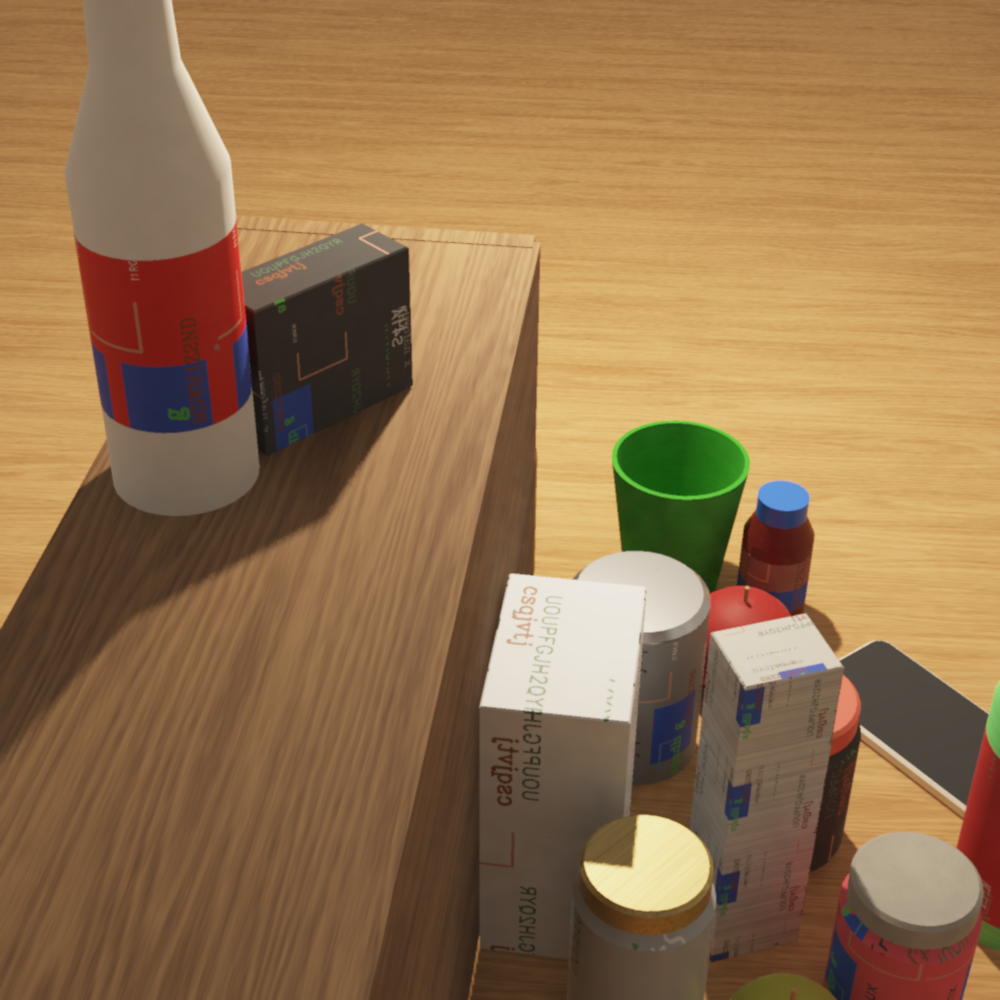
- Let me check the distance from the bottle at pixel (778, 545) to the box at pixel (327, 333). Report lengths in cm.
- ~37.6 cm
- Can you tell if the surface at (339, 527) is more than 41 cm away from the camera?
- Yes
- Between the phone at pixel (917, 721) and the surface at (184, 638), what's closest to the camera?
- The surface at (184, 638)
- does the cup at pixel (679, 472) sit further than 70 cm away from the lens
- Yes
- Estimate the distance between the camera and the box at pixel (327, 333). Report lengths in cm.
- ~70.4 cm
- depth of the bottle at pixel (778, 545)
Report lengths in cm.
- ~98.3 cm
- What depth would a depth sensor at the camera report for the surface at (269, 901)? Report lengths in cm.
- ~52.0 cm
